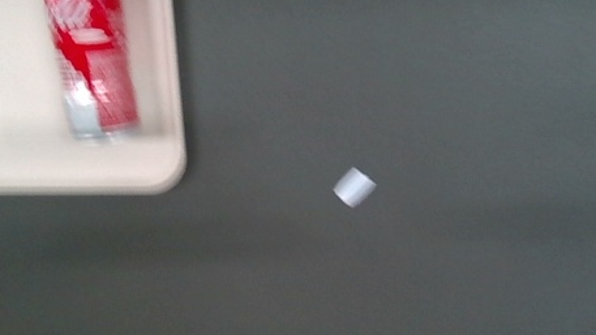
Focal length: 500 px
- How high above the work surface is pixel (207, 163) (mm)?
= 0
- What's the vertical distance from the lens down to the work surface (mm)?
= 416
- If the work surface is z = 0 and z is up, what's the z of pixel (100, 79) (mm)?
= 45
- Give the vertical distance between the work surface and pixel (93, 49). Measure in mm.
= 48
